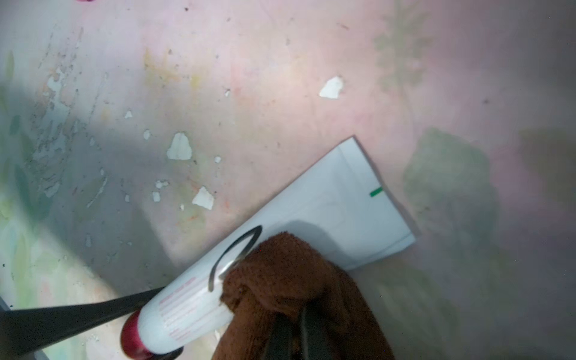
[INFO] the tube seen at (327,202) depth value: 0.09 metres.
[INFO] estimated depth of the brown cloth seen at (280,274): 0.08 metres.
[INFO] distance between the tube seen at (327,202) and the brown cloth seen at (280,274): 0.03 metres.
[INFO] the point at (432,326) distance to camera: 0.09 metres.
